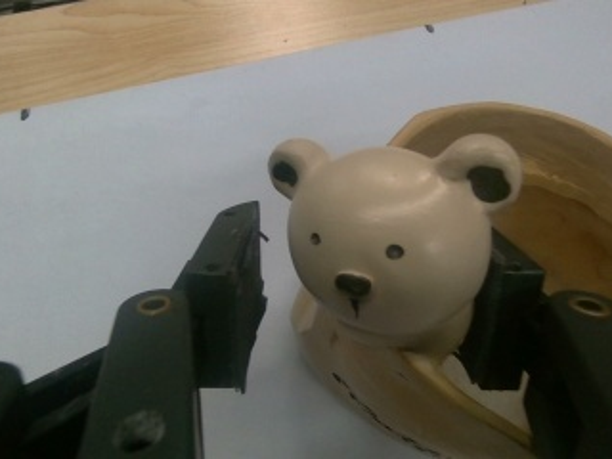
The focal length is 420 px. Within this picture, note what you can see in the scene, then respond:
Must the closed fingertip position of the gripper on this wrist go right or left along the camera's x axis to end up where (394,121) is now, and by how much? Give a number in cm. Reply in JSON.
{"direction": "right", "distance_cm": 3.2}

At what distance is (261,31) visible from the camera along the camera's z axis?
9.53 inches

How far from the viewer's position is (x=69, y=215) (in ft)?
0.542

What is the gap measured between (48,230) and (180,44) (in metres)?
0.133

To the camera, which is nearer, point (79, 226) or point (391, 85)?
point (79, 226)

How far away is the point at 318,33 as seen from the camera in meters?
0.242

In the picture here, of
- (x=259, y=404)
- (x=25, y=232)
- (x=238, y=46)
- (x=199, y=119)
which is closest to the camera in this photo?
(x=259, y=404)

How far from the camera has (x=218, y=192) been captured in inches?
6.72

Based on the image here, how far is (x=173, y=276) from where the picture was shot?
6.08 inches

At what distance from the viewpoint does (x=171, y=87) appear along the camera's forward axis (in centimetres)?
19.6

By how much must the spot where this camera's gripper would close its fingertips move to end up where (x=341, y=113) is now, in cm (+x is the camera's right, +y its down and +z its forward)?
(0.8, -5.5, 7.8)

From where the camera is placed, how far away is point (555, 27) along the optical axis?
216 millimetres

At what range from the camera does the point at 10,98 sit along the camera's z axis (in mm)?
218

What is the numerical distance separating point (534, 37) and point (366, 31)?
89mm

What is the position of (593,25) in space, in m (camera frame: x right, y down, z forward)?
(0.150, -0.106, 0.216)

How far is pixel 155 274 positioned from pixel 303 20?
0.582ft

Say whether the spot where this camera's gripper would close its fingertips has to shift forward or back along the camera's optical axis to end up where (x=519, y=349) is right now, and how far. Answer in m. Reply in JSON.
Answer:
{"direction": "back", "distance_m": 0.033}

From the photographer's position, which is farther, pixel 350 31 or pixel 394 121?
pixel 350 31

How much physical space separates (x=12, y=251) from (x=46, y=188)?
29 mm

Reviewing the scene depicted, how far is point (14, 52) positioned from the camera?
23.3 cm

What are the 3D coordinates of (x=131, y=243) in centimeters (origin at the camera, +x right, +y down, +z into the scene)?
(-6.8, 0.6, 16.0)

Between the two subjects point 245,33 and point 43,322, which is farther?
point 245,33

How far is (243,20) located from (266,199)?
138mm

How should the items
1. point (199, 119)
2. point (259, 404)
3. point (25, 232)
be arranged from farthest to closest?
point (199, 119) > point (25, 232) > point (259, 404)

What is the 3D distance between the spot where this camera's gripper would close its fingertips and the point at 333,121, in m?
0.091

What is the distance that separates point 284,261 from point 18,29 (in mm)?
224

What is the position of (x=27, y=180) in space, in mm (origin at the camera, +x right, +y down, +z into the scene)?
(-117, -21, 172)
